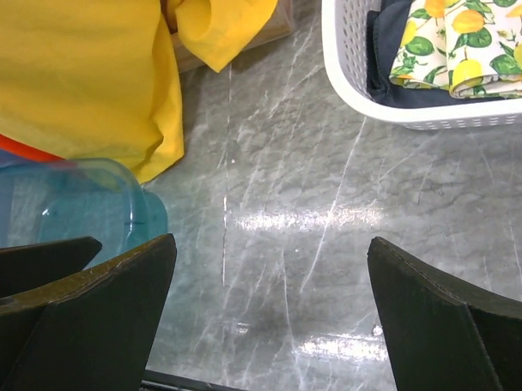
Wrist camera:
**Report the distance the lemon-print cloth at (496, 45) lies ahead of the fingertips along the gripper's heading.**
17.6 cm

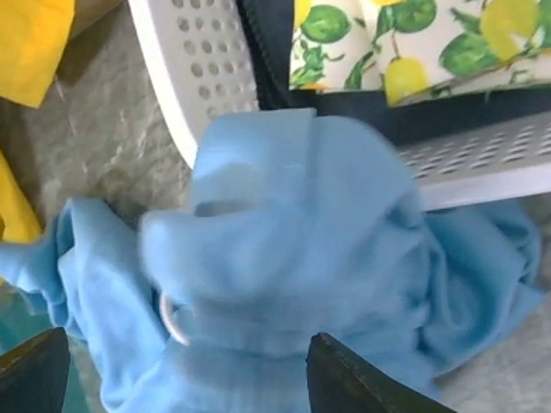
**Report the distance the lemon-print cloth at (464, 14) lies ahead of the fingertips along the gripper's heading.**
14.6 cm

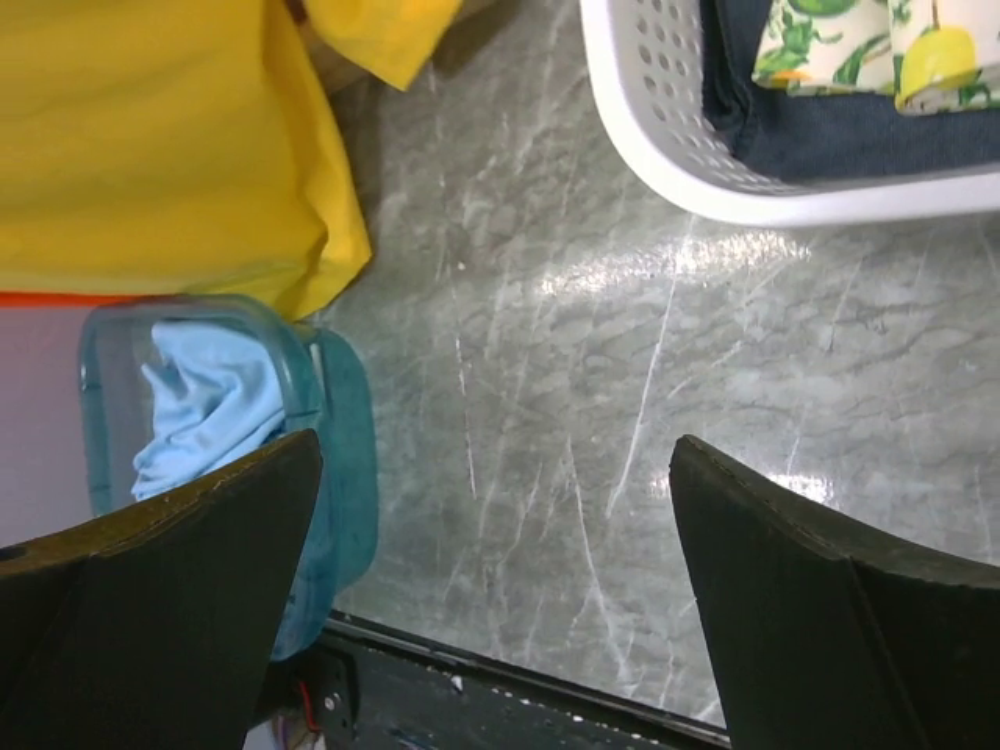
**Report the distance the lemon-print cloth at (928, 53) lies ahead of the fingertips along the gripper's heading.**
12.2 cm

